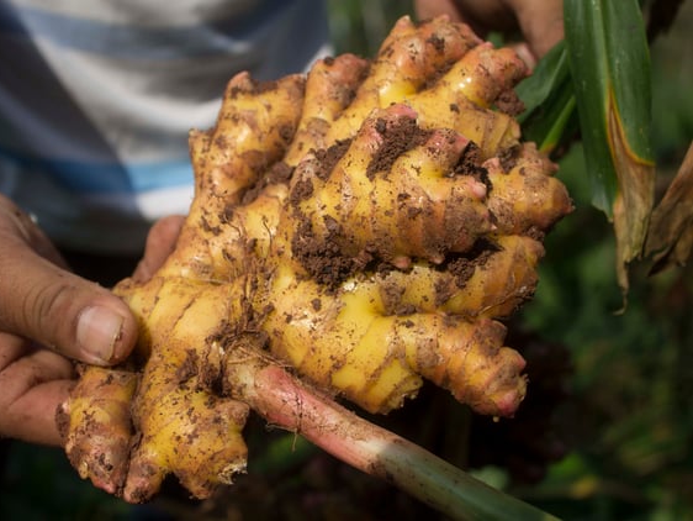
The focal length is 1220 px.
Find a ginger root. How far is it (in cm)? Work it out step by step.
Pixel: (332, 258)
Edge pixels: (80, 473), (524, 73)
Span in pixels = √((524 − 80)² + (473 − 73)²) = 598 px
Physical span ≈ 21.0 cm
Distance from the camera = focal length × physical span ÷ span in pixels = 1220 × 21.0 ÷ 598 = 42.8 cm
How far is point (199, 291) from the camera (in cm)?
45.8
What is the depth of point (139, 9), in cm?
55.6
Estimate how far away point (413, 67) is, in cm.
44.9
